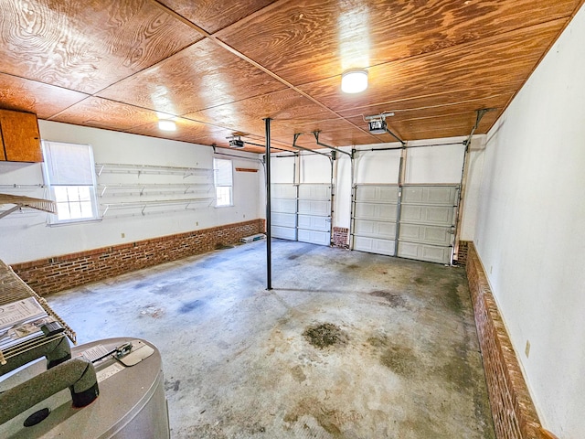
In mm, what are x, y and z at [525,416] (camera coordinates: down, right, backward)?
(1055, 1246, -1301)

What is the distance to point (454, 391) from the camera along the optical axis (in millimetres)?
2205

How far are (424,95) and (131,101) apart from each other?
359 centimetres

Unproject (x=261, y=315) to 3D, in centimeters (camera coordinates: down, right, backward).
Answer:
(137, -44, -348)

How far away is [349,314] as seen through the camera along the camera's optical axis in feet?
11.5

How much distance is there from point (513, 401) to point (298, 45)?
2751 millimetres

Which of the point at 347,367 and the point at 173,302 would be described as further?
the point at 173,302

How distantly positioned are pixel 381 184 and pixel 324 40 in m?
5.08

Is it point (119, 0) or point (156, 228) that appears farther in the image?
point (156, 228)

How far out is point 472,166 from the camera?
207 inches

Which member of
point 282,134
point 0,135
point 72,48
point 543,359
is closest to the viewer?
point 543,359

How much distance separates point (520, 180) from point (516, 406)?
1.79 m

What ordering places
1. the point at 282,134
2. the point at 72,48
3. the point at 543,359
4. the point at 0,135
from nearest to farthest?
the point at 543,359, the point at 72,48, the point at 0,135, the point at 282,134

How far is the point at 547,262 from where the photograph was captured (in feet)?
4.65

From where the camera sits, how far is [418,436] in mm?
1807

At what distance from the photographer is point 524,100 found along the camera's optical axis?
238cm

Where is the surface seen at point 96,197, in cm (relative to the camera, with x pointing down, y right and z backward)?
(-43, -372, -461)

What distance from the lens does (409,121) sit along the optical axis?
13.2 feet

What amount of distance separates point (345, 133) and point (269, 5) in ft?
12.8

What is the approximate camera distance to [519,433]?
52.7 inches

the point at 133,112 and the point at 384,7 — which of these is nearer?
the point at 384,7

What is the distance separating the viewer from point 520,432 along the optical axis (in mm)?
1326

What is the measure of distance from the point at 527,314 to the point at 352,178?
214 inches
